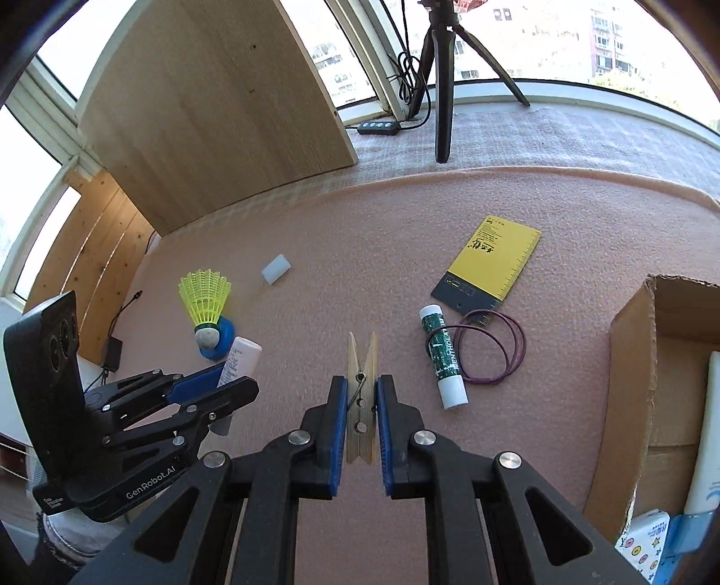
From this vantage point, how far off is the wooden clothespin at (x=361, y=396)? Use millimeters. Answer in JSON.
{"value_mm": 115}

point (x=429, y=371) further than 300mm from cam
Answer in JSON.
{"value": false}

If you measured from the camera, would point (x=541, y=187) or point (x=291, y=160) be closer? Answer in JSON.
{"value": "point (x=541, y=187)"}

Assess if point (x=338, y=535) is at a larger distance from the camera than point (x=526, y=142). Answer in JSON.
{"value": false}

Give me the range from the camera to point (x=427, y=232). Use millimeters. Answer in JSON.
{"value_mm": 231}

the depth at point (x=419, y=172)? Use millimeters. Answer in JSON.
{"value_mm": 272}

